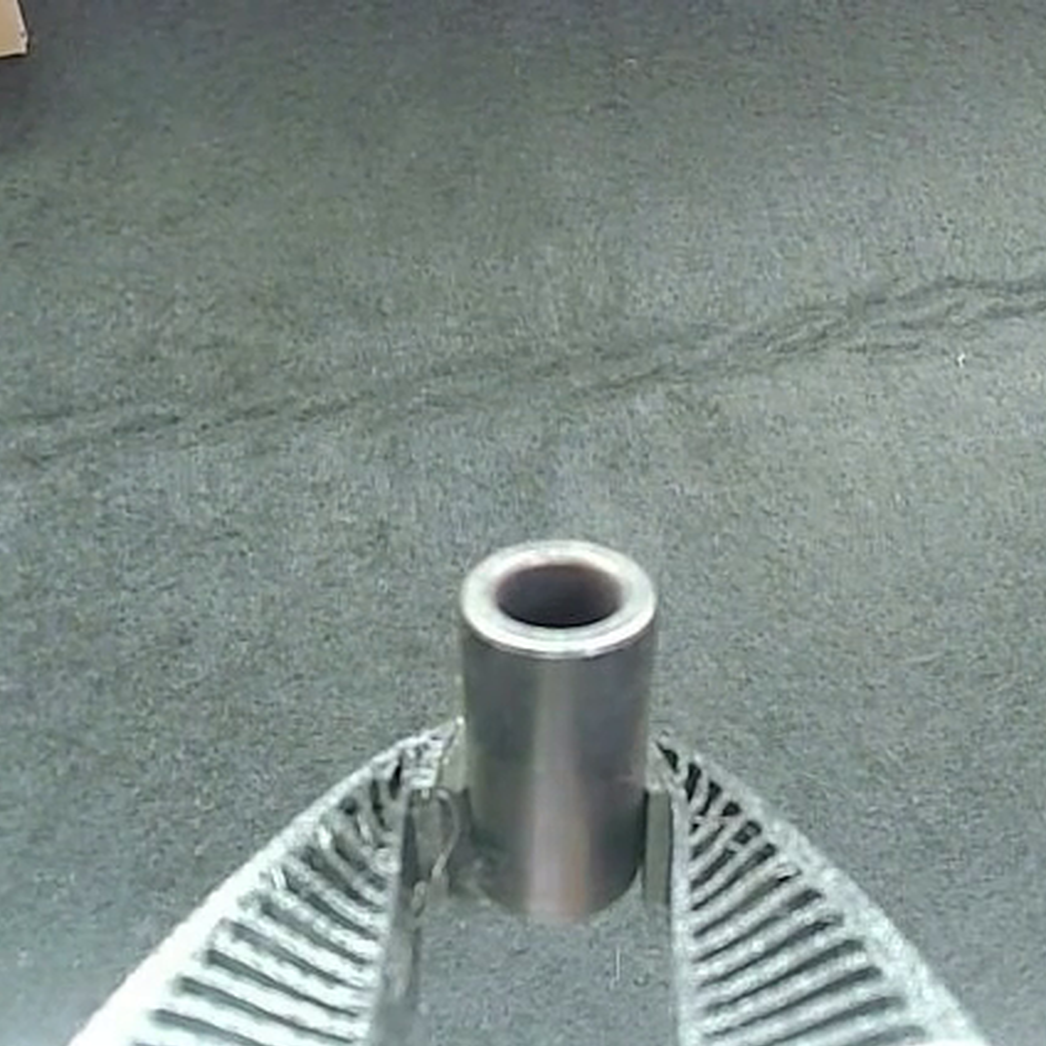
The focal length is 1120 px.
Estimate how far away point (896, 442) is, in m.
0.253
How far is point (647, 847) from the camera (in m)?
0.117
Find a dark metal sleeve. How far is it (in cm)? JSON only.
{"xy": [558, 691], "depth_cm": 10.1}
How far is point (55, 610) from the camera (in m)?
0.213
